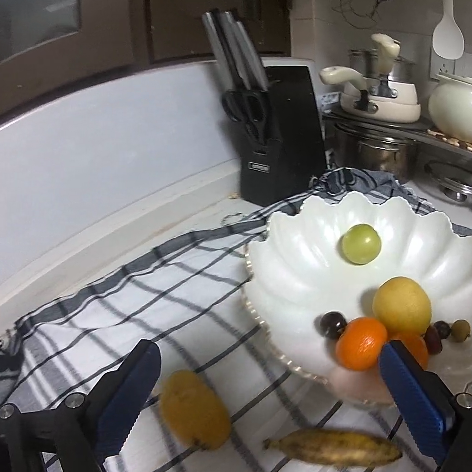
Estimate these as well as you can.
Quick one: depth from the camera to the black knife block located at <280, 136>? around 39.0 cm
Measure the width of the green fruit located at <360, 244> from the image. around 5.3 cm
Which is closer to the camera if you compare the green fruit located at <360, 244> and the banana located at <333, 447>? the banana
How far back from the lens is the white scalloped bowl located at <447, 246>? around 30.8 cm
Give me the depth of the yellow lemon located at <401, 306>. around 22.9 cm
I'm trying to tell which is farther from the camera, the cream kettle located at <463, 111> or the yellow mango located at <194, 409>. the cream kettle
